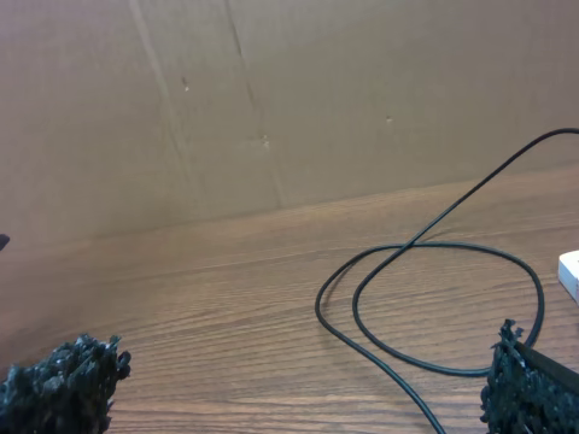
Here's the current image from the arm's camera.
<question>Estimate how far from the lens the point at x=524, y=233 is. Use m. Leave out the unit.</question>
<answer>0.425</answer>
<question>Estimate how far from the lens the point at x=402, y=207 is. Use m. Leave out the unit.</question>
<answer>0.556</answer>
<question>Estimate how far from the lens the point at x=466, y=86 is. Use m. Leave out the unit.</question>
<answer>0.532</answer>
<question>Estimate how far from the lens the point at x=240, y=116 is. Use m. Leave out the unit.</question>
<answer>0.609</answer>
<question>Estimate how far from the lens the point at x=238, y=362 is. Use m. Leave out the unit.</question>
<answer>0.365</answer>
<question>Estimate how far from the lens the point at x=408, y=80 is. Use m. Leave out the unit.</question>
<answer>0.543</answer>
